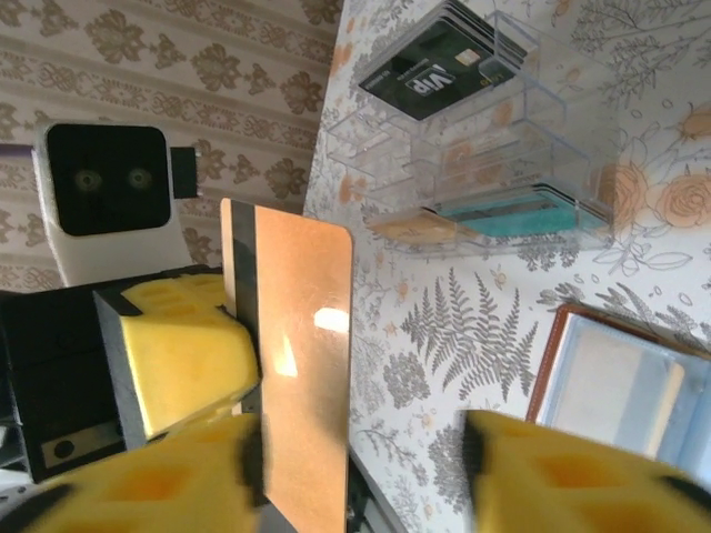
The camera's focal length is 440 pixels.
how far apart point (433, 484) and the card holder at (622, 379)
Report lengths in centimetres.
About 19.7 cm, straight-line.
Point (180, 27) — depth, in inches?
Close to 24.3 in.
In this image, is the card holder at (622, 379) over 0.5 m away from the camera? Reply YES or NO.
NO
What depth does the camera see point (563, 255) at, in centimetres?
27.0 cm or so.
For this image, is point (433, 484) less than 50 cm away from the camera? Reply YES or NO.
YES
